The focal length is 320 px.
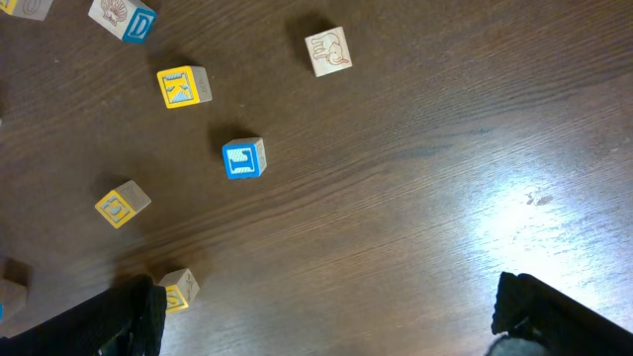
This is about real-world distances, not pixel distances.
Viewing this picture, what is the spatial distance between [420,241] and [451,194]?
0.058 metres

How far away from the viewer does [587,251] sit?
32.2 centimetres

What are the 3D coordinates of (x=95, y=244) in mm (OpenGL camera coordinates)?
(-243, -76, -355)

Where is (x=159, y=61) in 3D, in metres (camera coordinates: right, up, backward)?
(-0.140, 0.105, -0.289)

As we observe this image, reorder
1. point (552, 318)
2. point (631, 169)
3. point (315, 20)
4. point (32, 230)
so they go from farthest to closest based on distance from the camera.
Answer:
point (32, 230) → point (631, 169) → point (315, 20) → point (552, 318)

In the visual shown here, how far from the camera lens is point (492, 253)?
0.329 metres

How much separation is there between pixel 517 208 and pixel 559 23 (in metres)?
0.165

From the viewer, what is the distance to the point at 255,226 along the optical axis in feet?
1.101

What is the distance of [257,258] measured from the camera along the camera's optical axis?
348 mm

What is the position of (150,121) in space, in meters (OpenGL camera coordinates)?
(-0.157, 0.054, -0.307)

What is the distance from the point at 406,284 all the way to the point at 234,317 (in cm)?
20.2

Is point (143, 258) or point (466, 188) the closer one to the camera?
point (466, 188)

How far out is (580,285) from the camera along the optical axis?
0.335m

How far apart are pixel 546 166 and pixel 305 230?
239 millimetres

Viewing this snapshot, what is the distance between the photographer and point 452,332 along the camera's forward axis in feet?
1.193

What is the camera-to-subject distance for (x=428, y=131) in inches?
11.58

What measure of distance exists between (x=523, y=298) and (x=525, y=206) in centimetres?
28.0

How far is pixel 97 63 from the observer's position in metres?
0.293

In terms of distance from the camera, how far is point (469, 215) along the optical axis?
0.317m

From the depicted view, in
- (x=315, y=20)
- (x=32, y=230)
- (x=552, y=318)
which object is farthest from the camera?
(x=32, y=230)

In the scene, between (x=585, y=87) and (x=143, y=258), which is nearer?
(x=585, y=87)

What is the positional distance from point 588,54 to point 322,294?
33.4 cm

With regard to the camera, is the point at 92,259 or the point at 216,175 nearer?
the point at 216,175
